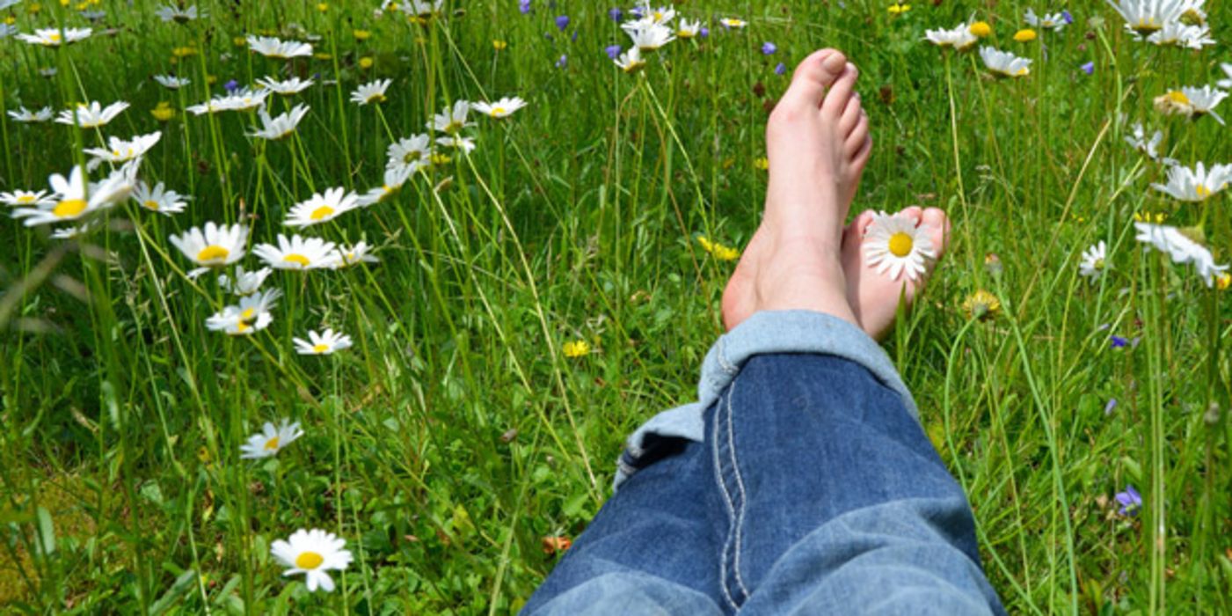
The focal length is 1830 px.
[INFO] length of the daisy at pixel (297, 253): 4.8 cm
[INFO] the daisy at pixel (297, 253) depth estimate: 108.6 cm
